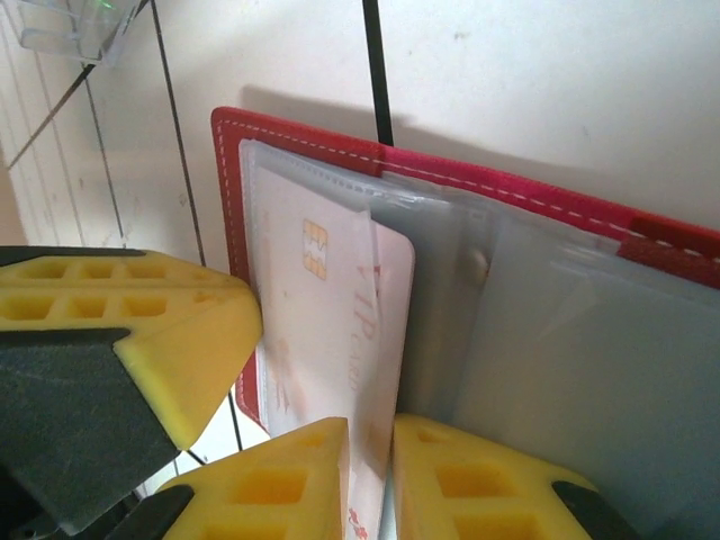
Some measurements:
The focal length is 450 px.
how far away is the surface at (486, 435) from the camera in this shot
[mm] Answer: 81 millimetres
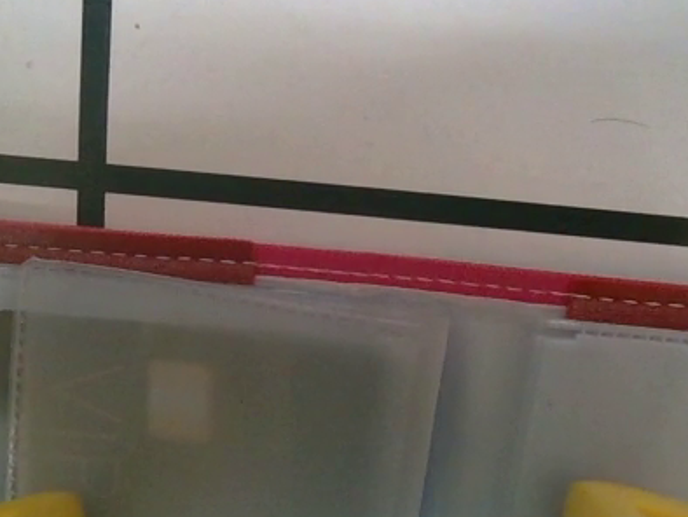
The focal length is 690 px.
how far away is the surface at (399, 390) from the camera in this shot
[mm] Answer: 91 millimetres
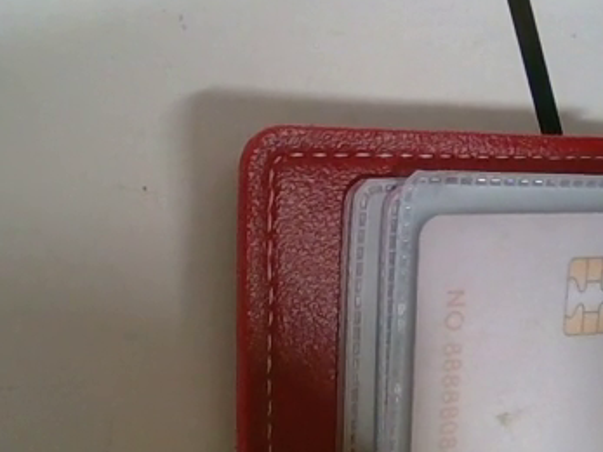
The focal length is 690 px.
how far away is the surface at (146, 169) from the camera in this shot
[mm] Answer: 87 millimetres
